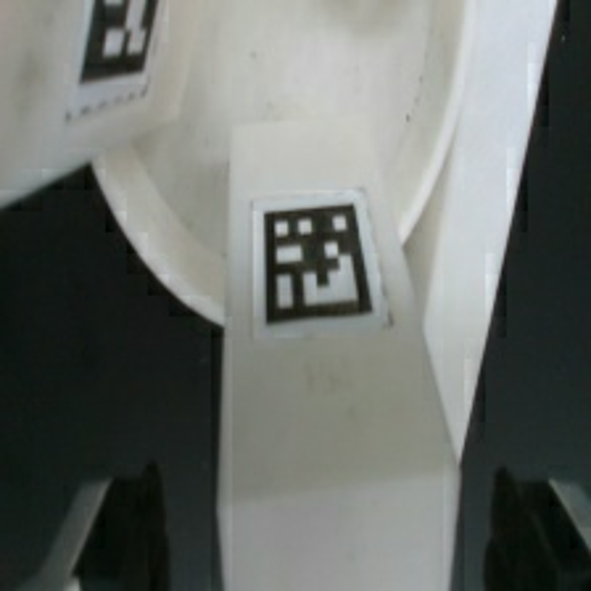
From where the picture was taken, pixel <85, 294> is about 15 centimeters away.
In camera coordinates, pixel <492, 220> has a depth of 12 centimeters.
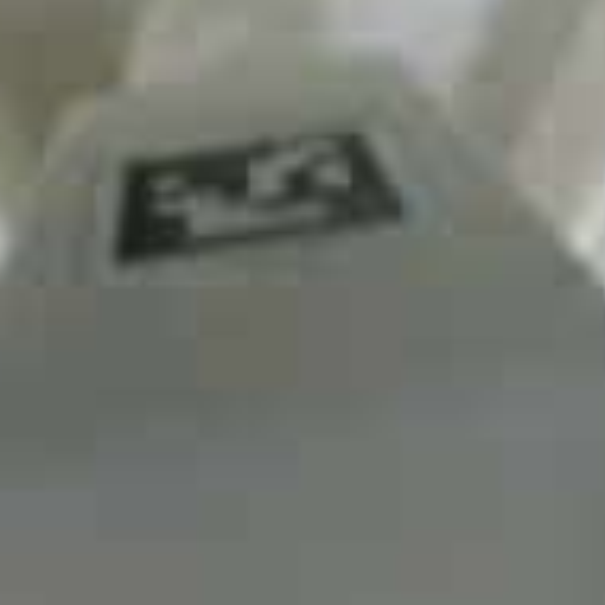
From where the picture was taken, pixel <423, 35> is about 14 centimeters away.
In camera coordinates, pixel <391, 22> has a depth of 14 centimeters.
